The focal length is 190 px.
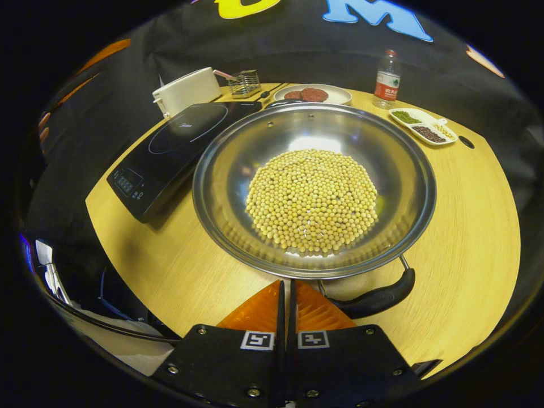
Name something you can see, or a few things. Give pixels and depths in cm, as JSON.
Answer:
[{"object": "induction cooktop", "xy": [171, 147], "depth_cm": 29.9}, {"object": "wooden table", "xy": [194, 266], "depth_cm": 21.3}, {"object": "pot", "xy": [313, 187], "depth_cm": 22.7}]

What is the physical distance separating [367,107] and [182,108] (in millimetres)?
556

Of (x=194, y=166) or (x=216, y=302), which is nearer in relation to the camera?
(x=216, y=302)

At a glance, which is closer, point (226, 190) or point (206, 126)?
point (226, 190)

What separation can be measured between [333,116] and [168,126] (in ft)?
1.276

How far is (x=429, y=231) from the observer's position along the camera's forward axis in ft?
0.569

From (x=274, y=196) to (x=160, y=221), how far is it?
0.667 feet

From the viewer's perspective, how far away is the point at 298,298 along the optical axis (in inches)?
4.32

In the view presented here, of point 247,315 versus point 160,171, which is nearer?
point 247,315

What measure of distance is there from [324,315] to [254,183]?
20.1cm

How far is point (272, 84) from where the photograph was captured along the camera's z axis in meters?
0.570

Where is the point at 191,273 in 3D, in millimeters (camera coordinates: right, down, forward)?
(-109, 103, 207)

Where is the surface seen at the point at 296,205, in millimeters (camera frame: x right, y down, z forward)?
(29, 3, 216)

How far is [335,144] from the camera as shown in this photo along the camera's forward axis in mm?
254

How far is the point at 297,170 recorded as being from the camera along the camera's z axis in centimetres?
24.7

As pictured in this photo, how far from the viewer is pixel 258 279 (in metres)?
0.191

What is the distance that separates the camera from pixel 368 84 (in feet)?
1.353

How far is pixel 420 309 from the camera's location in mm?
119
